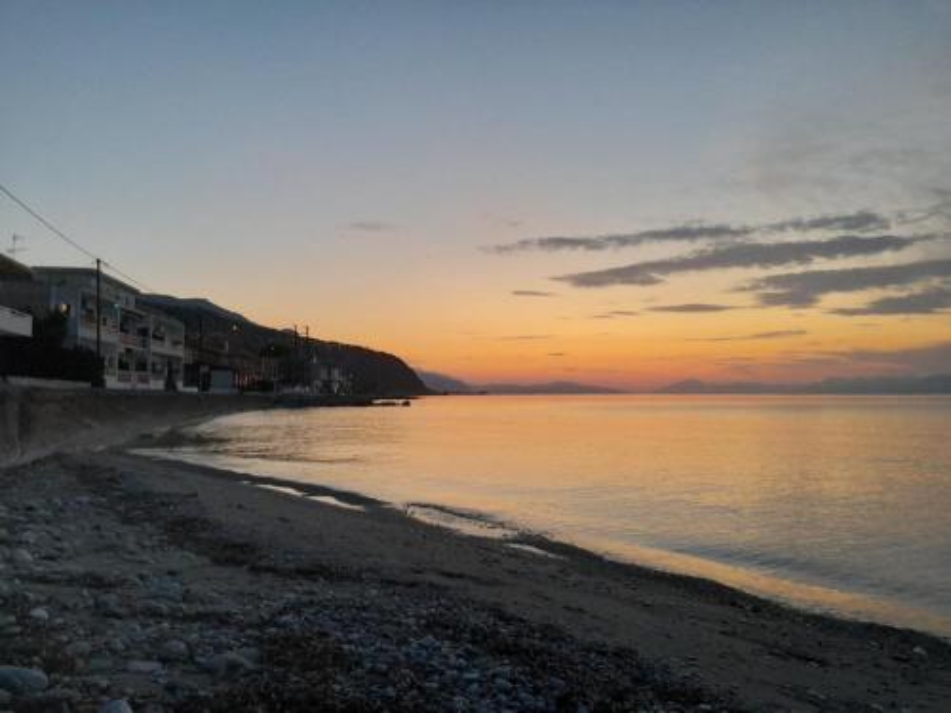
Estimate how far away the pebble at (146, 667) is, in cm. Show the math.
Edges: (126, 666), (162, 667)
Actual span ≈ 31.1 cm
Span in the image = sqrt((162 - 126)^2 + (667 - 666)^2) = 36 px
Focal length ≈ 790 px
Distance = focal length * actual span / span in the image = 790 * 31.1 / 36 = 682.5 cm
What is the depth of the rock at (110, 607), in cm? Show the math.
Edges: (93, 605), (128, 605)
Actual span ≈ 38.7 cm
Span in the image = 128 - 93 = 35 px
Distance = focal length * actual span / span in the image = 790 * 38.7 / 35 = 873.5 cm
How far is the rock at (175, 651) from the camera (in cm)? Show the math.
Edges: (158, 649), (189, 649)
Actual span ≈ 29.4 cm
Span in the image = 189 - 158 = 31 px
Distance = focal length * actual span / span in the image = 790 * 29.4 / 31 = 749.2 cm
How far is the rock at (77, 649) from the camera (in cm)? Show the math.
Edges: (65, 650), (93, 647)
Actual span ≈ 24.9 cm
Span in the image = sqrt((93 - 65)^2 + (650 - 647)^2) = 28 px
Distance = focal length * actual span / span in the image = 790 * 24.9 / 28 = 702.5 cm
